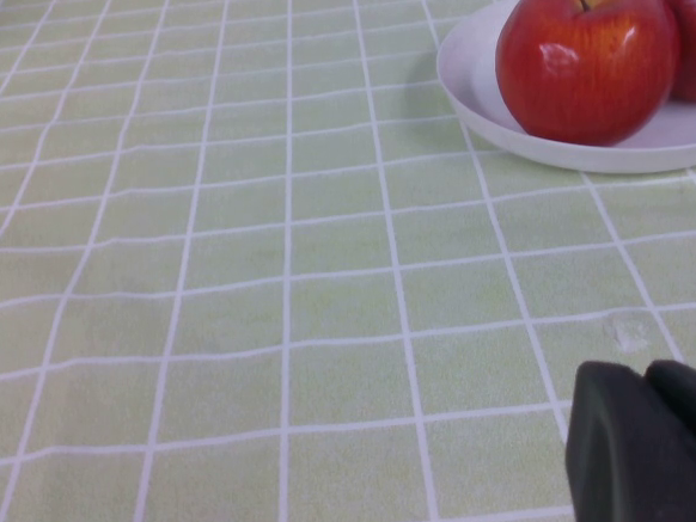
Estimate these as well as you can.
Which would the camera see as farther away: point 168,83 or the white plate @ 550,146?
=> Point 168,83
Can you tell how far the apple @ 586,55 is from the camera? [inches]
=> About 12.2 inches
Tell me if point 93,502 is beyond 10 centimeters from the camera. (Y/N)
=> Y
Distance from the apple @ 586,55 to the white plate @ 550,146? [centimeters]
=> About 4.4 centimeters
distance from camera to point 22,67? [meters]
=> About 0.515 meters
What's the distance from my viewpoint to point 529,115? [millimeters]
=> About 337 millimeters
